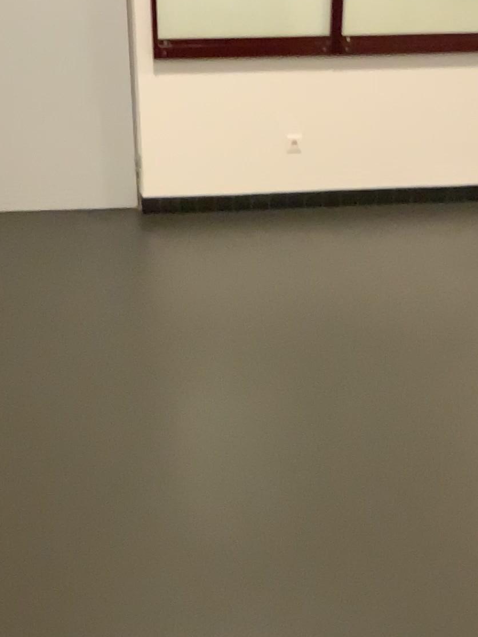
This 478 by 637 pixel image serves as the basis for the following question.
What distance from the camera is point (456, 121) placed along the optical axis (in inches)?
194

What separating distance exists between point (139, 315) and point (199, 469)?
1.13 meters

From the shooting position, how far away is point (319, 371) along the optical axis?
10.2ft

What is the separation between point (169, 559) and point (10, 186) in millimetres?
3170

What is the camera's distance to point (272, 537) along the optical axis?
2279 millimetres

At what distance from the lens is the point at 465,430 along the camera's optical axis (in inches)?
108

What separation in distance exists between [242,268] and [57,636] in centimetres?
230

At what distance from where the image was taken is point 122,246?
14.2ft

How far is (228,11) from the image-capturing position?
15.0 feet

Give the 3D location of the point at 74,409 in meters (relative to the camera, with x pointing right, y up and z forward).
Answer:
(-0.52, -0.29, 2.88)

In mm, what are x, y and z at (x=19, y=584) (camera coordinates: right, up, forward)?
(-510, -619, 2117)

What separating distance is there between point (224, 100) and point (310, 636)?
132 inches

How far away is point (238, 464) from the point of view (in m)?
2.58

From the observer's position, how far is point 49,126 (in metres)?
4.82

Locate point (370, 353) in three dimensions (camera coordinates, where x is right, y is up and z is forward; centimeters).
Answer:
(46, -12, 324)

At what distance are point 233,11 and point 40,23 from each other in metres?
0.97

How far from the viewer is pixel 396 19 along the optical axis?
4684 mm
